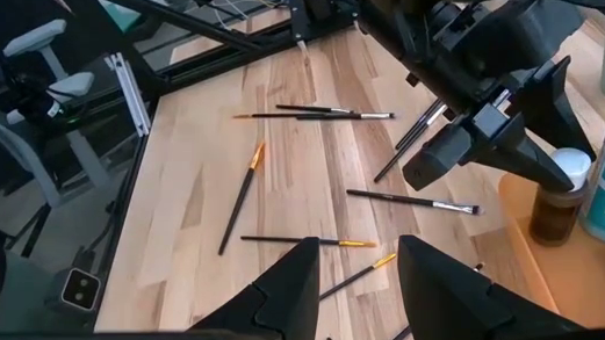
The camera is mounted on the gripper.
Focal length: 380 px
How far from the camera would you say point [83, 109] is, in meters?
0.817
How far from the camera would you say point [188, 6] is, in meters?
0.957
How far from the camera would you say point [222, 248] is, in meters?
0.462
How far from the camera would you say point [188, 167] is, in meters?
0.592
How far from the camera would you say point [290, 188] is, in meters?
0.487
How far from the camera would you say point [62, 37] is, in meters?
1.600
